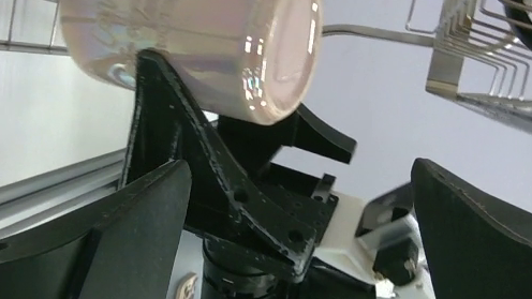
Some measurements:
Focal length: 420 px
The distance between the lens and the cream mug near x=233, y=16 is 0.181 metres.
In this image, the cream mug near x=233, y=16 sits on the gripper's left.
